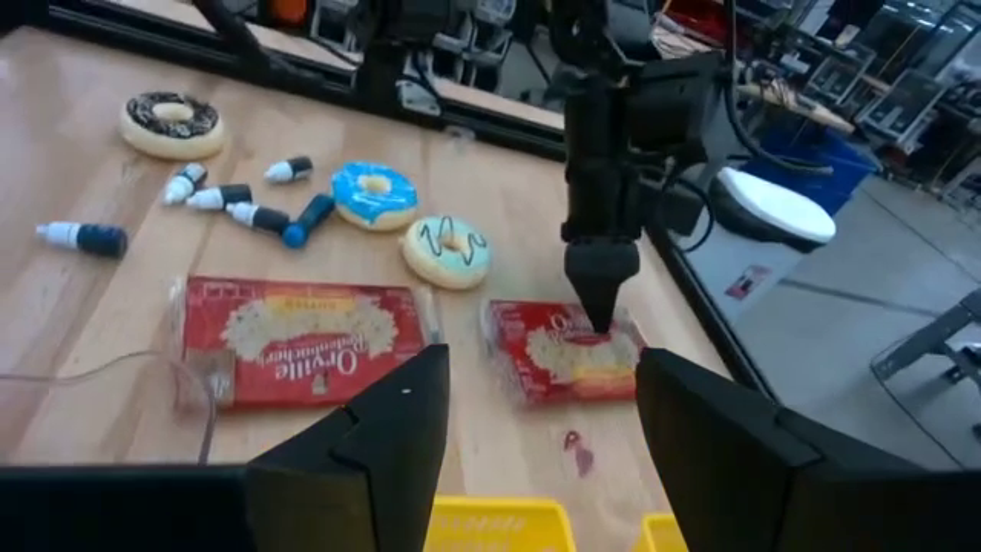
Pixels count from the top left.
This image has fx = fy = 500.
how far left-right is the packet at pixel (560, 356) relative to the hand
Give it in millimetres.
Roughly 43 millimeters right.

Looking at this photo, what's the depth of the packet at pixel (560, 356)? Give it in millimetres.
Its depth is about 406 millimeters.

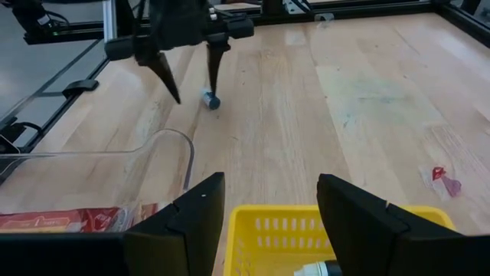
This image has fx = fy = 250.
how far left-right is the basket at pixel (291, 229) relative to the hand
Give it in millimetres.
Roughly 25 millimeters right.

Looking at this photo, what's the depth of the basket at pixel (291, 229)? Give it in millimetres.
Its depth is about 200 millimeters.

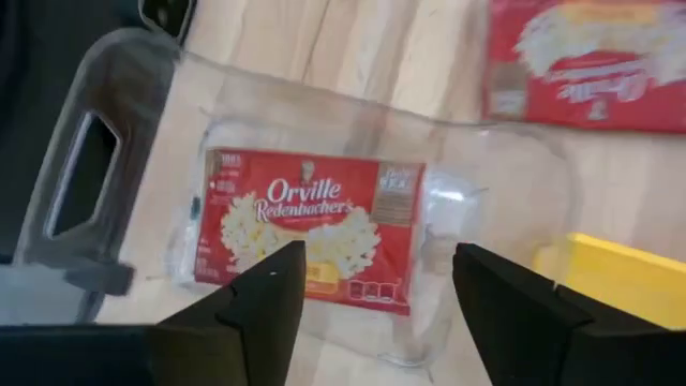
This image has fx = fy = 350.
how far left-right is the red popcorn packet at pixel (306, 229) relative to the hand
Give it in millimetres.
Roughly 38 millimeters left.

Looking at this photo, what's the depth of the red popcorn packet at pixel (306, 229)? Give it in millimetres.
Its depth is about 243 millimeters.

